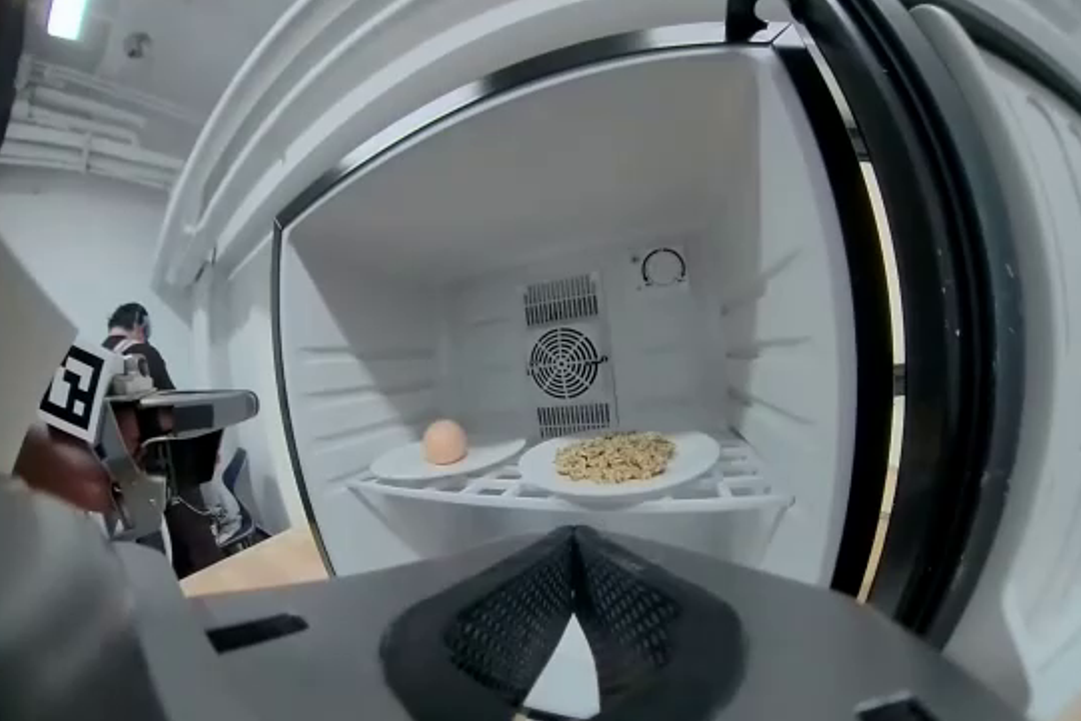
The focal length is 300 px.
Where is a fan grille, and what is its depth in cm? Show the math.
Location: (564, 356)
Edges: (539, 387), (588, 338)
Size in pixels = √((588 - 539)² + (387 - 338)²) = 69 px
Physical size ≈ 8.2 cm
Depth = focal length × physical size / size in pixels = 300 × 8.2 / 69 = 35.7 cm
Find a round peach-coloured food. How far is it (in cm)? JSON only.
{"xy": [444, 438], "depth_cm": 26.2}
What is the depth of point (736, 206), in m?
0.180
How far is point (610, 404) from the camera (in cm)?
33.9
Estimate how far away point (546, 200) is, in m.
0.230
